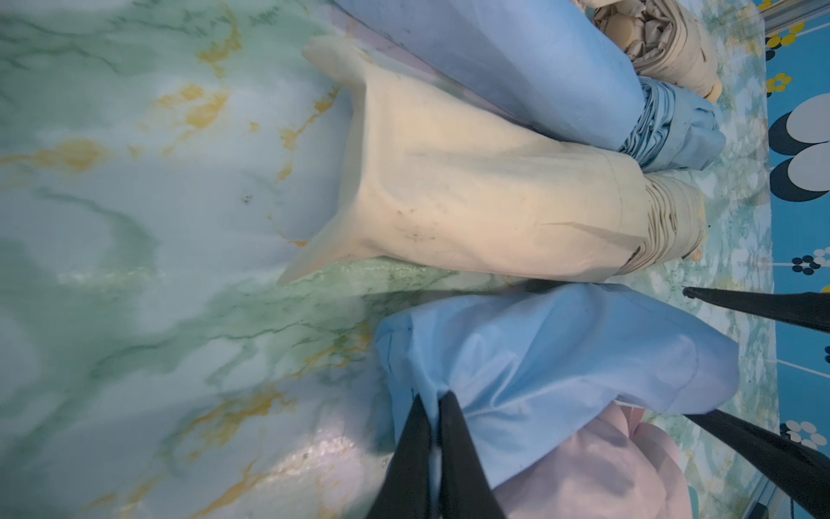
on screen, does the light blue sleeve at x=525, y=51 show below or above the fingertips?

above

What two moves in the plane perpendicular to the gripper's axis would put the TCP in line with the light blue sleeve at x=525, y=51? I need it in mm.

right by 38 millimeters and up by 100 millimeters

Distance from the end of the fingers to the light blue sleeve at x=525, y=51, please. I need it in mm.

127 millimeters

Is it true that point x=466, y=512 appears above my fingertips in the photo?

no

